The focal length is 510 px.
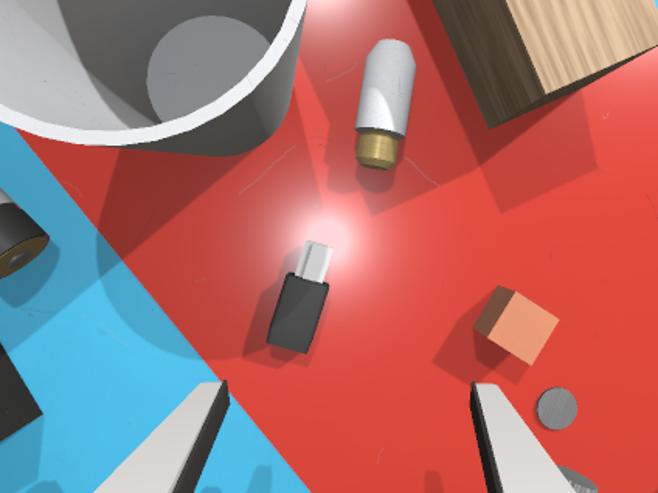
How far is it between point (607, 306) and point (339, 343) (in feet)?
0.401

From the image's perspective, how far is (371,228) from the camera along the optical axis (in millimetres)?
218

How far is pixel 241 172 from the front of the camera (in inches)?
8.56

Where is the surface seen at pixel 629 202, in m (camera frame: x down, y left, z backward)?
(-0.020, -0.137, -0.216)

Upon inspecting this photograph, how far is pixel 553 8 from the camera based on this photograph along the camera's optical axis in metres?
0.155

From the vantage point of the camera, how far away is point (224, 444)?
222mm

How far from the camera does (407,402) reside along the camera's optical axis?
22.0 centimetres

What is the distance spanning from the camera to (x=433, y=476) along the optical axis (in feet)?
0.726

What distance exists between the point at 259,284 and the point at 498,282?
0.339ft

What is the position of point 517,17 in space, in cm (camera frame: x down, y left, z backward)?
(-7.3, -6.0, -15.5)

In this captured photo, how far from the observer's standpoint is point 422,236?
0.714ft

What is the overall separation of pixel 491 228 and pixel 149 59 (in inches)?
6.21

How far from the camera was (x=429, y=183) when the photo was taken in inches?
8.54
